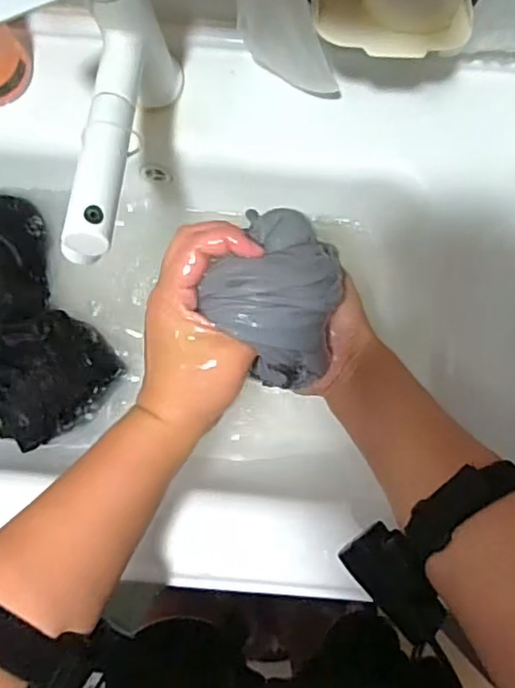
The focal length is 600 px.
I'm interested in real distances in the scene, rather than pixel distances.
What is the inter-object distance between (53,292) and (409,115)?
38.2cm

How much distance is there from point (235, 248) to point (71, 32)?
1.200 ft

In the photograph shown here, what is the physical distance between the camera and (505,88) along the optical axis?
1.736ft

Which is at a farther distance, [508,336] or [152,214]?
[152,214]

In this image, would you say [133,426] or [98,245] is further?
[98,245]

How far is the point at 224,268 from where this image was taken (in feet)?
1.099

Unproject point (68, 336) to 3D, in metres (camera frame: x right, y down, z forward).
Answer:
(-0.177, -0.007, 0.576)

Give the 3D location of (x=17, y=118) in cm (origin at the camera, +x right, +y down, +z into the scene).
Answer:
(-23.5, -22.2, 60.2)

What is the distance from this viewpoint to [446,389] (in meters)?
0.508

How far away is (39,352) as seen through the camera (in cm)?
55.7

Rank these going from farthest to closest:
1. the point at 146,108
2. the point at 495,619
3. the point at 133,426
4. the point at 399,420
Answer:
the point at 146,108 > the point at 399,420 > the point at 133,426 > the point at 495,619

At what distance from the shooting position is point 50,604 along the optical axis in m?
0.300

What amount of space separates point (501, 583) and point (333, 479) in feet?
0.819

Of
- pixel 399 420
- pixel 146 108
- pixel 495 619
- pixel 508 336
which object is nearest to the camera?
pixel 495 619

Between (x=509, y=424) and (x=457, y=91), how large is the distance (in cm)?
29.9

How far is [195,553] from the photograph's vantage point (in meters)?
0.474

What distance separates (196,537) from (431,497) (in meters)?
0.211

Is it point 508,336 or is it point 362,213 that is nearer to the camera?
point 508,336

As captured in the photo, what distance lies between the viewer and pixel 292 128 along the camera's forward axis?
0.553 m

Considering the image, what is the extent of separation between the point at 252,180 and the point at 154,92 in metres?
0.115

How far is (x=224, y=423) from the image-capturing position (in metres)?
0.577

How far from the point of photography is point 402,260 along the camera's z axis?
0.549 metres

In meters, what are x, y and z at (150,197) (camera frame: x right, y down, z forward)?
(-0.102, -0.142, 0.588)
